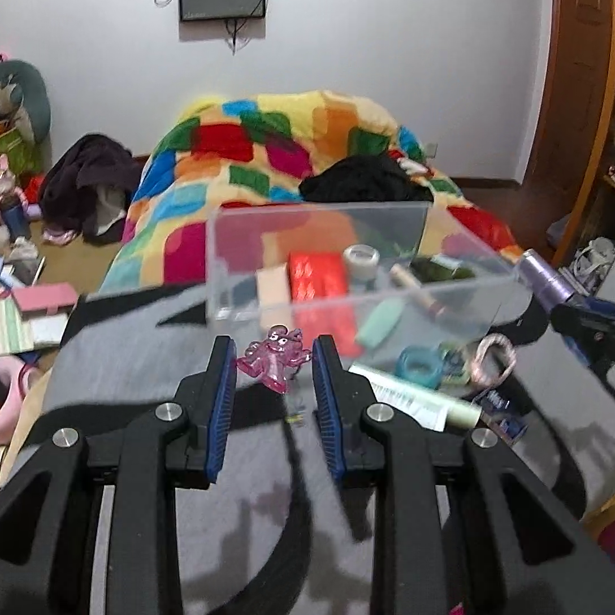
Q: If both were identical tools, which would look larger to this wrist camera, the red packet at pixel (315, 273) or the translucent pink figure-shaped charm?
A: the translucent pink figure-shaped charm
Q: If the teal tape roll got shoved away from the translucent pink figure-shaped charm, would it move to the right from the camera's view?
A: yes
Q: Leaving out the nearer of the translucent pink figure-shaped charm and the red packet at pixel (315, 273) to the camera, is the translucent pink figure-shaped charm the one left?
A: no
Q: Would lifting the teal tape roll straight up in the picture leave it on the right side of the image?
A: yes
